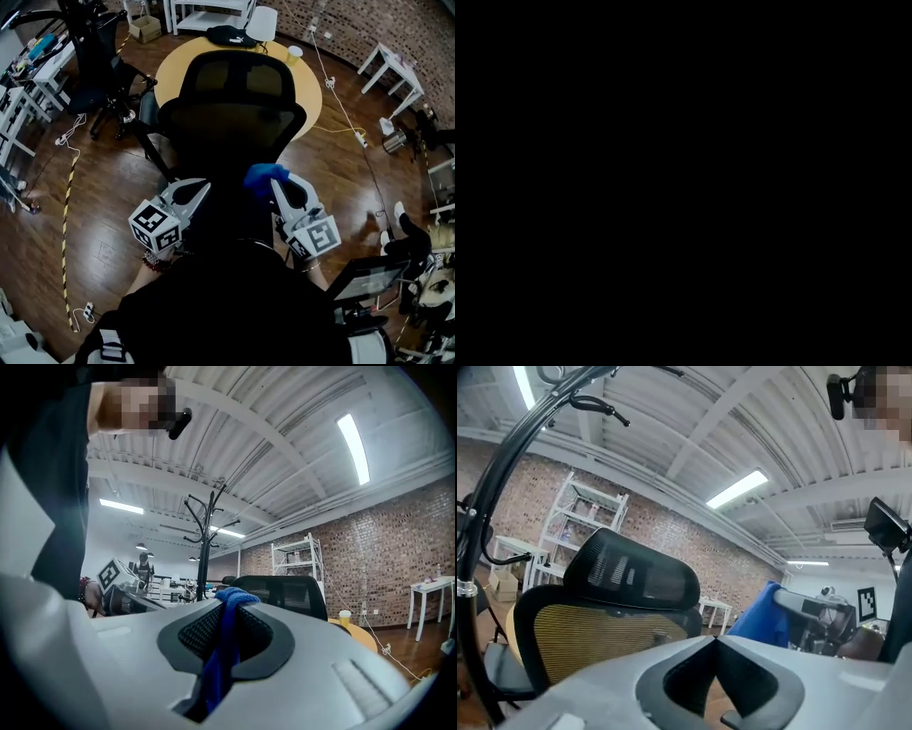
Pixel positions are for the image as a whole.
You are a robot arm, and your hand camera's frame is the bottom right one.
How far into the scene is the chair at column 599, row 621, counting from the camera, in metres? Format: JSON Answer: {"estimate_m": 0.27}
How far into the scene is the point at column 605, row 600, counting from the camera, in metres? Format: JSON Answer: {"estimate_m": 0.28}
How far into the scene is the point at column 717, row 529, counting from the camera, in metres? Format: JSON Answer: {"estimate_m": 3.37}
How far into the scene is the point at column 816, row 585, counting from the camera, in metres? Format: JSON Answer: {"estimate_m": 3.06}
How far into the scene is the point at column 717, row 476, counting from the camera, in metres? Format: JSON Answer: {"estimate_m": 2.39}
